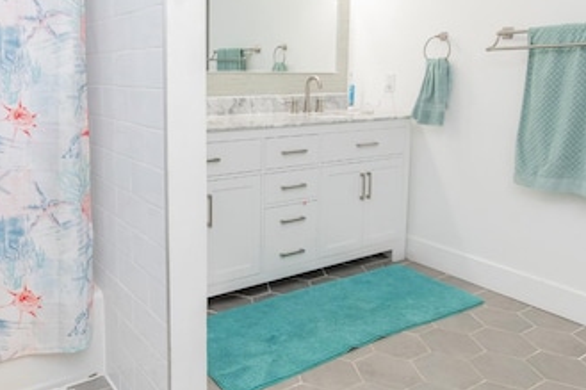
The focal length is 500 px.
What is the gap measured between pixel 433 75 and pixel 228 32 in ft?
3.83

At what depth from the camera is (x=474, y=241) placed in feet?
9.69

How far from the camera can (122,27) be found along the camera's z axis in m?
1.45

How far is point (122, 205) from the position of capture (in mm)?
1613

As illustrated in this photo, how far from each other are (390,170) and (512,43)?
914mm

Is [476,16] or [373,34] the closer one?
[476,16]

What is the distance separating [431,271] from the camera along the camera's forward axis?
3.12 meters

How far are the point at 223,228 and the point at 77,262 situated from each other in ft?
2.82

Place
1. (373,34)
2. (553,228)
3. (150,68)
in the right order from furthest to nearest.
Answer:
(373,34), (553,228), (150,68)

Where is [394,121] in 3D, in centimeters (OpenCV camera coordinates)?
(57, -44, 300)

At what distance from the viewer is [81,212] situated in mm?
1663

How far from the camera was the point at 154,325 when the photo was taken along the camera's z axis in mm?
1522

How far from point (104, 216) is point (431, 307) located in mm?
1641

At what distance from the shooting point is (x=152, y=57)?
1.32 m

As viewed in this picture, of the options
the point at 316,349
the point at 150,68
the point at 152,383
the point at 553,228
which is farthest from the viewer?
the point at 553,228

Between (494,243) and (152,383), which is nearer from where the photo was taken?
(152,383)

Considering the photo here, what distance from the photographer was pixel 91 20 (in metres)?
1.66

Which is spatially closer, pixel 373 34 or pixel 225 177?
pixel 225 177

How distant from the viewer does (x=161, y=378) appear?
153 cm

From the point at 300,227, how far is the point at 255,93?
0.87 m

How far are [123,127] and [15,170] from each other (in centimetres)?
37

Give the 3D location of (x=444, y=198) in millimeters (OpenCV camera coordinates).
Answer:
(834, 0, 3054)

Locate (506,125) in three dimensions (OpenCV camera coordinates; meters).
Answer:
(1.05, -0.37, 2.71)
